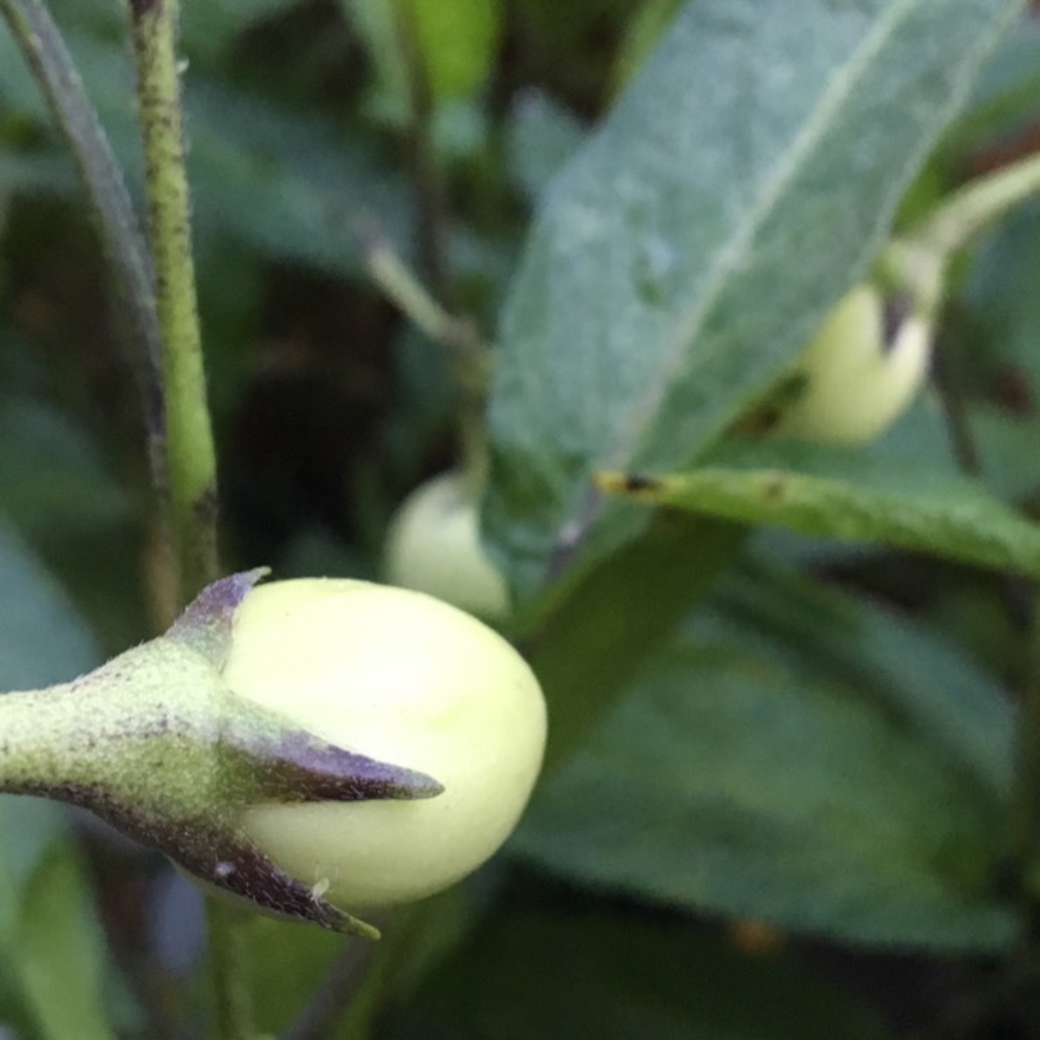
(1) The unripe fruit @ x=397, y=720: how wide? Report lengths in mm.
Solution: Something like 21 millimetres.
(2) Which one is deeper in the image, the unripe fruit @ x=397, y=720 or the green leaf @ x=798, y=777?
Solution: The green leaf, I'd say.
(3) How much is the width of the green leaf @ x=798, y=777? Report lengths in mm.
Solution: Somewhere near 38 millimetres.
